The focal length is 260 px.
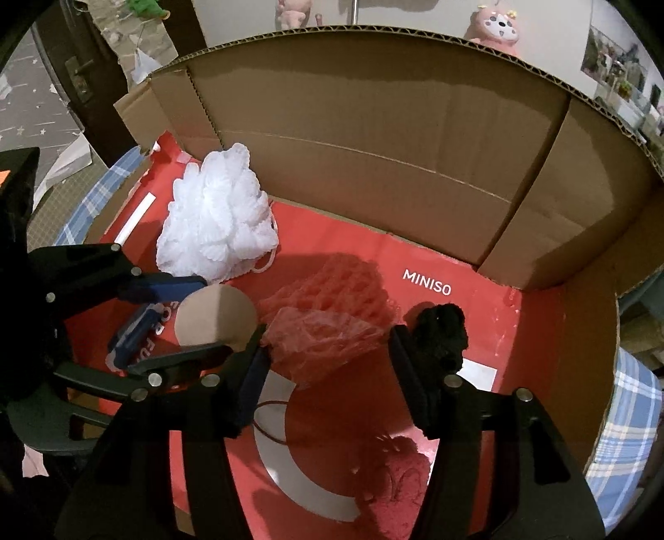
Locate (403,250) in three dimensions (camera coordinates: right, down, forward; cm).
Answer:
(5.2, -1.0, 17.5)

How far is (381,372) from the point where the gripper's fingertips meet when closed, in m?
0.04

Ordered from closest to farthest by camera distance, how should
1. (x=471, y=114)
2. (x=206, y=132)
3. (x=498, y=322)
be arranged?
1. (x=471, y=114)
2. (x=498, y=322)
3. (x=206, y=132)

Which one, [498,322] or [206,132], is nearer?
[498,322]

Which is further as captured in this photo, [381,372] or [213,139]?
[213,139]

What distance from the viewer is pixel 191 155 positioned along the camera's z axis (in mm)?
210

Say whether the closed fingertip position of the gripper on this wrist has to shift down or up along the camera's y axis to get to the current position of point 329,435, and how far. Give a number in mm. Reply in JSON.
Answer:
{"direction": "down", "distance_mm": 63}

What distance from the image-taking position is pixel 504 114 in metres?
0.07

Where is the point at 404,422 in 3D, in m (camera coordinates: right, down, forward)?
(0.044, 0.092, 0.126)

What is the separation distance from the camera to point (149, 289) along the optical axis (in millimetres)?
123

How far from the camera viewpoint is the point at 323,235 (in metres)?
0.19

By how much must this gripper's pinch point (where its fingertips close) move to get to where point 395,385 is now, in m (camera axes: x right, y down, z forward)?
(0.038, 0.035, 0.008)

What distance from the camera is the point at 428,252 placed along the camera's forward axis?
0.17 metres

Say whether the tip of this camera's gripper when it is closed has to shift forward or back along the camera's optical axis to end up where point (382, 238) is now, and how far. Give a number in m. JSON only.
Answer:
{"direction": "forward", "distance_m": 0.052}

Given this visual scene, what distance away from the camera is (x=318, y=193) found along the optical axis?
0.18 meters

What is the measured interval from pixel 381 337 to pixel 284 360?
0.04m

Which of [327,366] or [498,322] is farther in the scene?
[498,322]

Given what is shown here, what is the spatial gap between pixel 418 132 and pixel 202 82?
0.468 ft

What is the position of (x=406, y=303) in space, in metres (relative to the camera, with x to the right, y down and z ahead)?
(0.049, 0.025, 0.160)

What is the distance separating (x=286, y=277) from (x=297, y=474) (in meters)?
0.13

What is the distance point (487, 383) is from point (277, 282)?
0.16 m

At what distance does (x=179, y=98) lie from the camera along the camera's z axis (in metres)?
0.14

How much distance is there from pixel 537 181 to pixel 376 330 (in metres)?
0.10

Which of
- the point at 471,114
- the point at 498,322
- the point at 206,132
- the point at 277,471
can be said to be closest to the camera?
the point at 471,114

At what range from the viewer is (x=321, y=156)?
0.15 m

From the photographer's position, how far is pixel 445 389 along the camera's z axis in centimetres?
6.8

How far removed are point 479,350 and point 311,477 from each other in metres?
0.13
